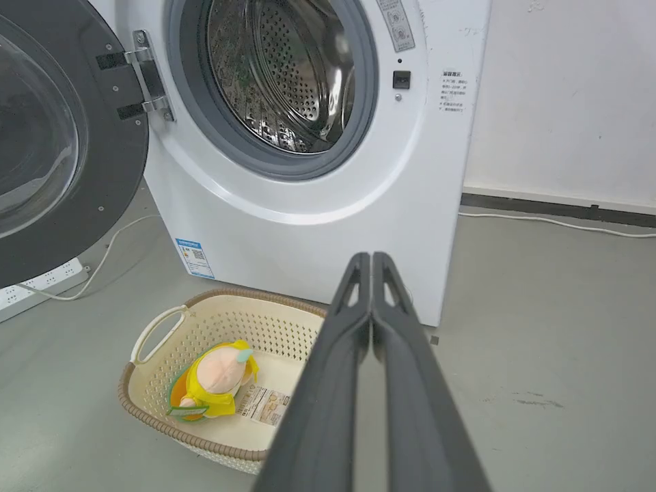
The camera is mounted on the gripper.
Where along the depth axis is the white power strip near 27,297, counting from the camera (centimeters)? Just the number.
87.5

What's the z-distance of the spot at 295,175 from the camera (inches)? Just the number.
23.0

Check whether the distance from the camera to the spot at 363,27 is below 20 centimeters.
No

